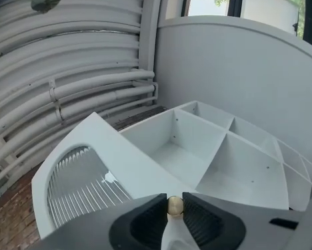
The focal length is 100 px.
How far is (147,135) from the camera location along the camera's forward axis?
0.501 meters

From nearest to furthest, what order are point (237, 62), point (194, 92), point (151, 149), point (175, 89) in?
point (151, 149)
point (237, 62)
point (194, 92)
point (175, 89)

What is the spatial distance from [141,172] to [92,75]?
4.330ft

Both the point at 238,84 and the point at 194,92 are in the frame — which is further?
the point at 194,92

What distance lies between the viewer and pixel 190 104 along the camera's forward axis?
2.279 ft

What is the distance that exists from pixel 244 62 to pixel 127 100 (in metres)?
1.325

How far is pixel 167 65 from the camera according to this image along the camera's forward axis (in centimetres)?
118.8

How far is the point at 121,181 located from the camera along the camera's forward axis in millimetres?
133

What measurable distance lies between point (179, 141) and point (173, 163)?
16.2cm

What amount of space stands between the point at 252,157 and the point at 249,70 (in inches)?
30.50

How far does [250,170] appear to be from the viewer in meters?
0.344

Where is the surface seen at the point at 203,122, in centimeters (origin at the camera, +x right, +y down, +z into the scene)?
(23.8, -2.0, 47.9)

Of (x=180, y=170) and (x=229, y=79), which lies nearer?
(x=180, y=170)

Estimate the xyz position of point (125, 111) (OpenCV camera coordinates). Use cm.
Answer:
(-36.5, -16.0, 122.3)

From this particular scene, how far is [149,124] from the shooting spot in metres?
0.484

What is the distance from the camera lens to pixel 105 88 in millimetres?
1206

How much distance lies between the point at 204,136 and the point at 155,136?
267 mm

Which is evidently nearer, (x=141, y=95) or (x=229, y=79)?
(x=229, y=79)

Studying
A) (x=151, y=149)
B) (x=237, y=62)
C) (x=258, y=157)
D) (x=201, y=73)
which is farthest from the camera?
(x=201, y=73)

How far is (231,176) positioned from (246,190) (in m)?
0.118

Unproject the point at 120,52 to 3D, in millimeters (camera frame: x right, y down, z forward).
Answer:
(-457, -914, 1156)

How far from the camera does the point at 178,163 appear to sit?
0.537 metres

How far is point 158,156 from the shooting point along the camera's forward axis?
0.584 m
